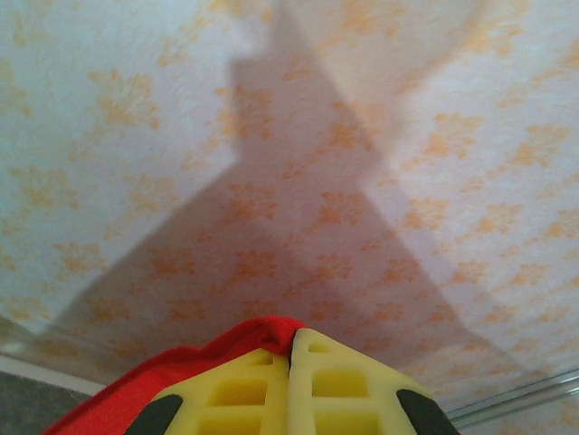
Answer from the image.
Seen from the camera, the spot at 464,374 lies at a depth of sixty-nine centimetres.
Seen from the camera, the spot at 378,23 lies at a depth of twenty-five centimetres.
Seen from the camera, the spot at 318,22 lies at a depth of twenty-five centimetres.
